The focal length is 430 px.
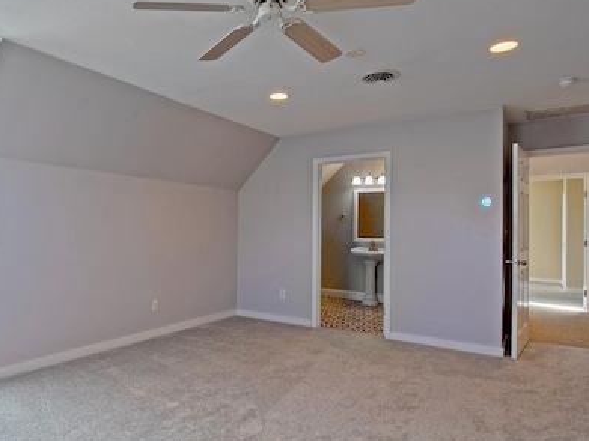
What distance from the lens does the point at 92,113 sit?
140 inches

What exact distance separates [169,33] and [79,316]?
273 centimetres

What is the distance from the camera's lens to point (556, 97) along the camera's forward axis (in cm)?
426

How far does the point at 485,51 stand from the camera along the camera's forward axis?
125 inches

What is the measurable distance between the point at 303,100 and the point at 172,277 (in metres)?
2.52

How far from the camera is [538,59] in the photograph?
335 cm

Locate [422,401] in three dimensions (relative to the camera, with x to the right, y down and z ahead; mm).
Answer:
(908, 1325, 3283)

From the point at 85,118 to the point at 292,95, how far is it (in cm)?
187

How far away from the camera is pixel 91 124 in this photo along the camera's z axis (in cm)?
360

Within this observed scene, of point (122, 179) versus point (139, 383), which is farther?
point (122, 179)

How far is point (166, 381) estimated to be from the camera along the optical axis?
11.0 feet

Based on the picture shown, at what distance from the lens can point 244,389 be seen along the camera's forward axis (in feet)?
10.9

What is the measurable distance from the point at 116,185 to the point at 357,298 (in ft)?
15.5

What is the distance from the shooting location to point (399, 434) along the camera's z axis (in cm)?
274

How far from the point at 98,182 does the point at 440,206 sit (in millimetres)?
3601

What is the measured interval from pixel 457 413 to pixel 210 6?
2.96 m

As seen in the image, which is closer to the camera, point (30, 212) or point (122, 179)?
point (30, 212)

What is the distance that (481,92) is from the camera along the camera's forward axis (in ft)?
13.4

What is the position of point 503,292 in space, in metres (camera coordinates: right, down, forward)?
(2.06, 0.73, 4.66)

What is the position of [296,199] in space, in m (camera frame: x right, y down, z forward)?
(-0.02, -0.27, 5.69)

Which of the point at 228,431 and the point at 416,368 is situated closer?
the point at 228,431

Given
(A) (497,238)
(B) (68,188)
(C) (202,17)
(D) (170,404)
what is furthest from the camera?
(A) (497,238)

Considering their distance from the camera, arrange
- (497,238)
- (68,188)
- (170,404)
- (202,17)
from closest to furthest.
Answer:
1. (202,17)
2. (170,404)
3. (68,188)
4. (497,238)
